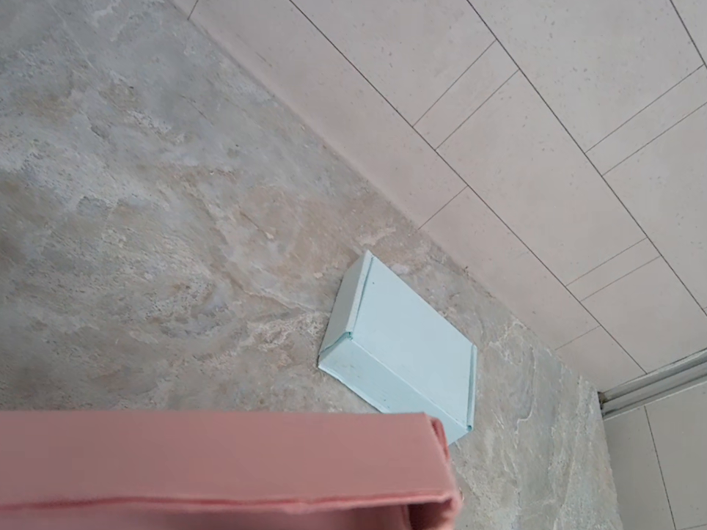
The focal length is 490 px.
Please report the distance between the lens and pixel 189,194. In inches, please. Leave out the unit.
16.4
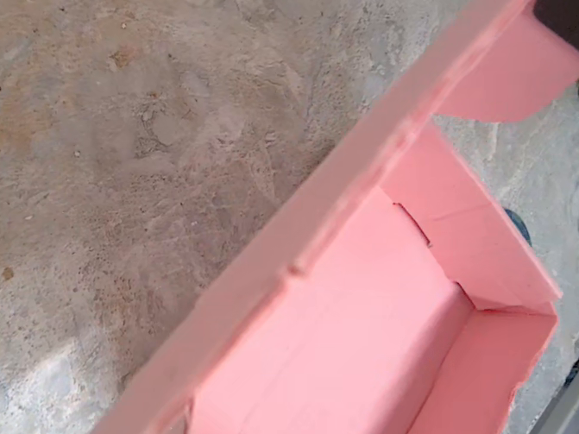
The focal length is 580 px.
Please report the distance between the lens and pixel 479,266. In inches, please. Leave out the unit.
11.2
